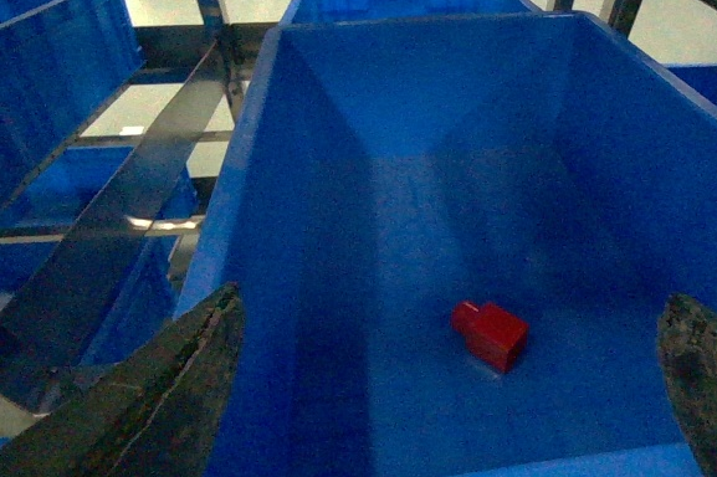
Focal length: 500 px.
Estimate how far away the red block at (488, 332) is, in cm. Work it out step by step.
Actual span ≈ 5.9 cm
Endpoints: (454, 310), (520, 352)
Apparent span = √((520 − 454)² + (352 − 310)²) = 78 px
Depth = focal length × actual span / apparent span = 500 × 5.9 / 78 = 37.8 cm
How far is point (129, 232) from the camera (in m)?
0.539
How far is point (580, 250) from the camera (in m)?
0.488
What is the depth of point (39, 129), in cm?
63.5
